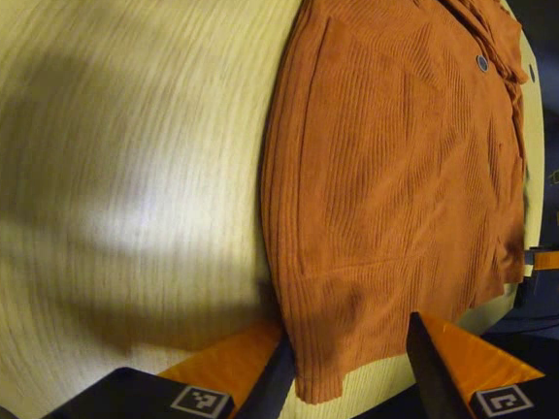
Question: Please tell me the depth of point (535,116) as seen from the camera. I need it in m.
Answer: 0.490

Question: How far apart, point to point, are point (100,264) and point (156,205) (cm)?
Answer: 3.1

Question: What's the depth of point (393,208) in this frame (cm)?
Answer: 15.9

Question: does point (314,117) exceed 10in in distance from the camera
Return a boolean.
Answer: False

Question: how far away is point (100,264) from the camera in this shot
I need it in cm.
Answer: 9.0

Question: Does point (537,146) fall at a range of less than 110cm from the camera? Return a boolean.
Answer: True

